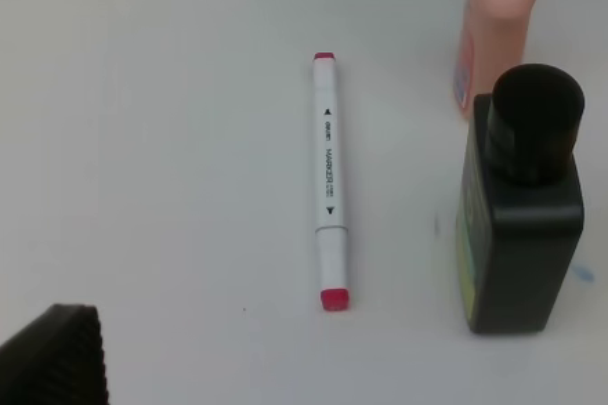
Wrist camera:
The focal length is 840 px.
**Question:** How far should the end effector advance along its axis to be level with the marker at x=326, y=179? In m, please. Tell me briefly.
**Answer:** Approx. 0.270 m.

**Question:** Tell me if the marker at x=326, y=179 is further right than the fingers. Reply YES or NO.
**Answer:** NO.

